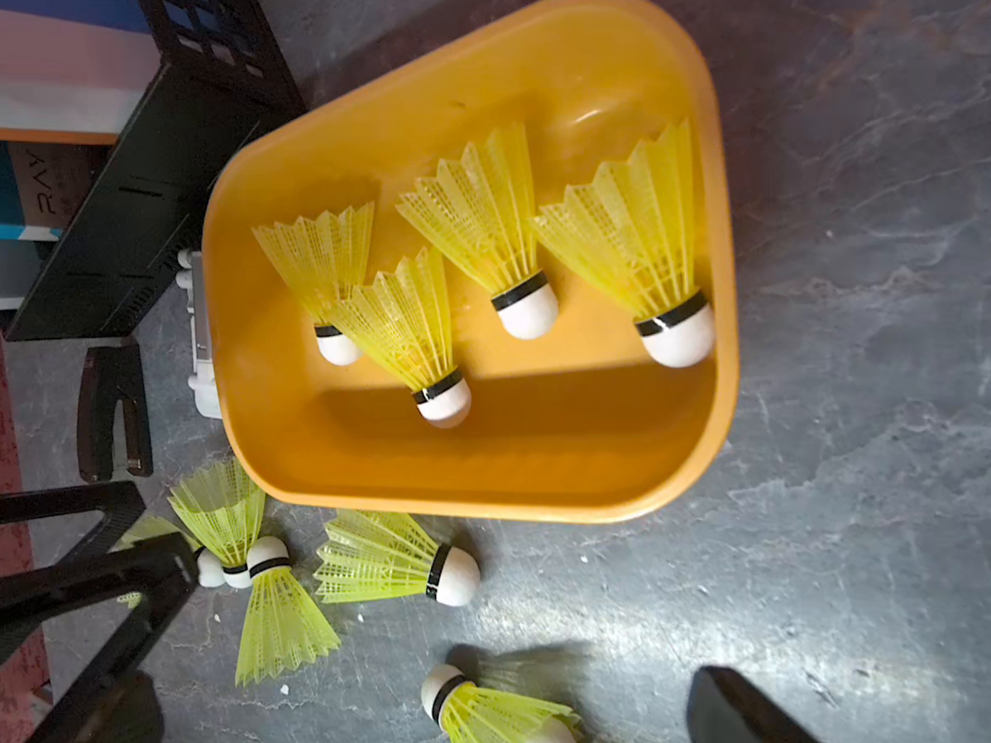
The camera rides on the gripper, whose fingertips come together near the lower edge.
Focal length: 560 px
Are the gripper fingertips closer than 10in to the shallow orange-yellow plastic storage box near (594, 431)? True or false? True
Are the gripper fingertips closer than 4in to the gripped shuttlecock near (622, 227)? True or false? False
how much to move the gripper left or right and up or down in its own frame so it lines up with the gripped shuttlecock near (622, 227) 2.6in to the right; 1.9in up
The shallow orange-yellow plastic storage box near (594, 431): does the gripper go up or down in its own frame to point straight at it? Down
